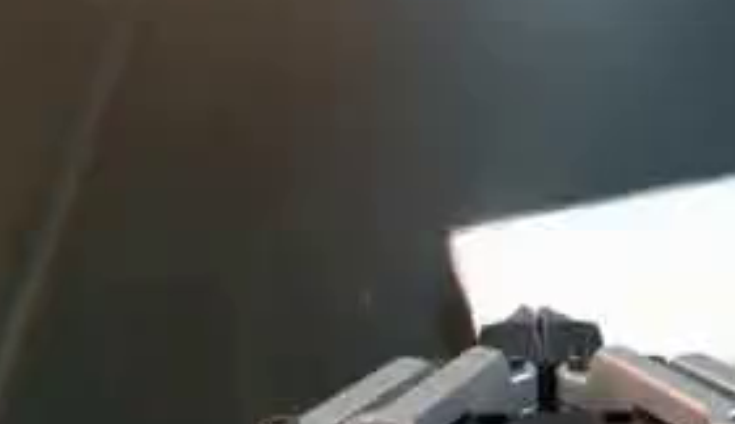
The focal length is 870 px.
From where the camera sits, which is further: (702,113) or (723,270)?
(702,113)

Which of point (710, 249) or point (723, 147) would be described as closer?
point (710, 249)

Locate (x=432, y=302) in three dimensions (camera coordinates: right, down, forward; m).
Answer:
(0.026, 0.034, 0.335)

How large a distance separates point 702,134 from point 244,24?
0.27m

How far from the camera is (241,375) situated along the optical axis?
1.065ft

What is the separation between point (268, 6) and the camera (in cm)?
52.4

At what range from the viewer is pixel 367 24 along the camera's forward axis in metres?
0.49

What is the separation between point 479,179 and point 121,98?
0.662 ft

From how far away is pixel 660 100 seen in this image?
40.5 centimetres

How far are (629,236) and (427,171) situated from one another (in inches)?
4.04

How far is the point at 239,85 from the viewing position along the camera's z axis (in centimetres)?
46.6

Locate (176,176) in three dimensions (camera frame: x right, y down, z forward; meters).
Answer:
(-0.086, -0.017, 0.415)

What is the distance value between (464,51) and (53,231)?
0.713 feet

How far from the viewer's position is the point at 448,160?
0.39 metres

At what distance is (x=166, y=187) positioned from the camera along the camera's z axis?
41.1 cm

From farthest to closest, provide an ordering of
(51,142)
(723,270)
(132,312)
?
(51,142)
(132,312)
(723,270)

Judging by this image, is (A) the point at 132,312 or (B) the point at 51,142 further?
(B) the point at 51,142

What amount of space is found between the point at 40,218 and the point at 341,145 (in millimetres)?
135

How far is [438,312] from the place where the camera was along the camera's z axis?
0.33 m

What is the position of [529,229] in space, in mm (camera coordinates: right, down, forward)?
(67, 7, 350)

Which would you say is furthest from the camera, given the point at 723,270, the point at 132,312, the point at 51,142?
the point at 51,142

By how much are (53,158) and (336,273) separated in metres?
0.17

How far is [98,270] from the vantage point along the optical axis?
1.237ft
